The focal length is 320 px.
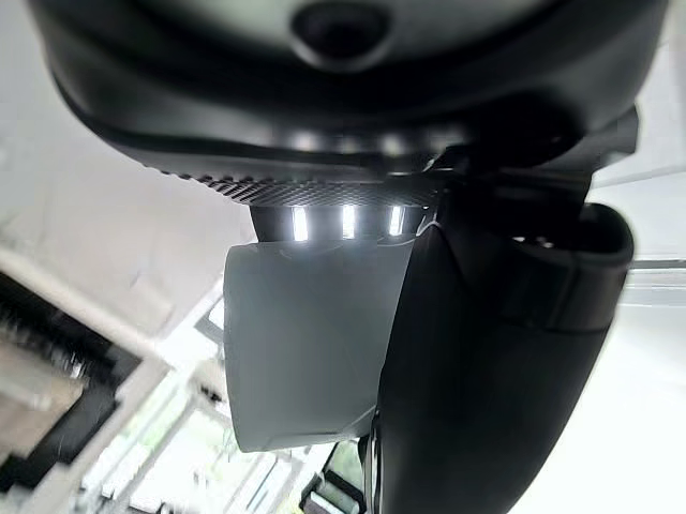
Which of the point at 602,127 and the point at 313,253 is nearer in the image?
the point at 602,127

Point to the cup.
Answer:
[312,343]

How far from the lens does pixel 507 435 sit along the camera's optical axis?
6.8cm

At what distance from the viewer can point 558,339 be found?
6.2 centimetres

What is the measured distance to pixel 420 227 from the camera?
109mm

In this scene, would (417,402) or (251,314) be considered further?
(251,314)

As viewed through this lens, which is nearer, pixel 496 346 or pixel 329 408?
pixel 496 346

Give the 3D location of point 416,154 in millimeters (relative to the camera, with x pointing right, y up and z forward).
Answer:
(10, 20, 58)

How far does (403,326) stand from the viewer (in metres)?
0.081

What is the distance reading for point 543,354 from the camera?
0.204 ft

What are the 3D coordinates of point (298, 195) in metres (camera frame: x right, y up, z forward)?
(-0.016, 0.019, 0.085)

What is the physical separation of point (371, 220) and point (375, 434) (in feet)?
0.229

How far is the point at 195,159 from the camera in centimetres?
6.0

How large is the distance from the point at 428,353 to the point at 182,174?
0.210 ft

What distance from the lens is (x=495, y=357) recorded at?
0.064 m

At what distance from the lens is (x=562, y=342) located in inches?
2.44

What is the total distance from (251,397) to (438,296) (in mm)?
71
